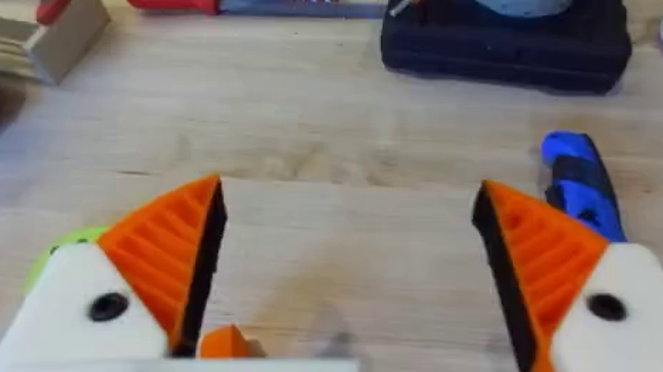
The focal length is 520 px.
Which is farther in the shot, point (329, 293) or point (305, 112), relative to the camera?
point (305, 112)

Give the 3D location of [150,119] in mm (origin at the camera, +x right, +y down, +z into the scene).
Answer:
(-179, -66, 519)

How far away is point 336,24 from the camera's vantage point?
1.891ft

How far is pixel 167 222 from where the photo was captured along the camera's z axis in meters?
0.157

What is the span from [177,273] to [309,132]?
1.212 ft

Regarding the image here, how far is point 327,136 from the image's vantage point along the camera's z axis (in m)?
0.495

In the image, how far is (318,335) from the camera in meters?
0.397

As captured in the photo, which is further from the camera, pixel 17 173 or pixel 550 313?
pixel 17 173

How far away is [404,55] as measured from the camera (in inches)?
19.89

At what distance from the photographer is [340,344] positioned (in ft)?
1.290

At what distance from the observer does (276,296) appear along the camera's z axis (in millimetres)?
415

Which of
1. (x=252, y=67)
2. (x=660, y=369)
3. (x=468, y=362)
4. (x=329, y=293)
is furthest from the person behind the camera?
(x=252, y=67)

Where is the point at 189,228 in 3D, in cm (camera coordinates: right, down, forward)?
(-4.2, 1.3, 15.6)

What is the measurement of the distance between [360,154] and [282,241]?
11.0 centimetres

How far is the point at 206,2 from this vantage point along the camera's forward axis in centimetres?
58.1

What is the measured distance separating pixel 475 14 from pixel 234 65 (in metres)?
0.252

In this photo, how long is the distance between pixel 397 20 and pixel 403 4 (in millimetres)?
33

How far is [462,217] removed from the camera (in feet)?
1.451

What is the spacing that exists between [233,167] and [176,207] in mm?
322

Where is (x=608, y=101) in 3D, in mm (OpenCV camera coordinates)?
(273, -84, 498)

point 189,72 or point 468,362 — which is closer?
point 468,362

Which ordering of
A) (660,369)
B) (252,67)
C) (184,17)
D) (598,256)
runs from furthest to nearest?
1. (184,17)
2. (252,67)
3. (598,256)
4. (660,369)

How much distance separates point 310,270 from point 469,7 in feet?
0.954
